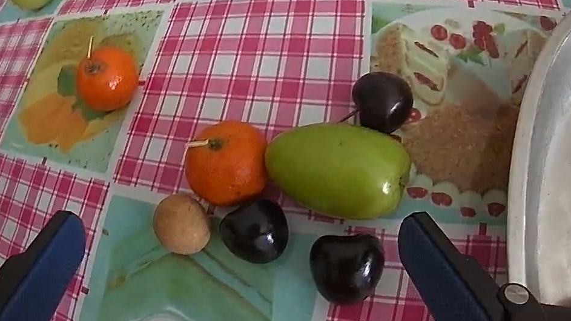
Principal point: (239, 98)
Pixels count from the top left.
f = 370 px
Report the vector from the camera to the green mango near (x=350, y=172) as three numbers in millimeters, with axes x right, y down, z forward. (39, 22, 124)
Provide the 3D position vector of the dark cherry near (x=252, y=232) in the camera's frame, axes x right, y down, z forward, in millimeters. (5, 47, 137)
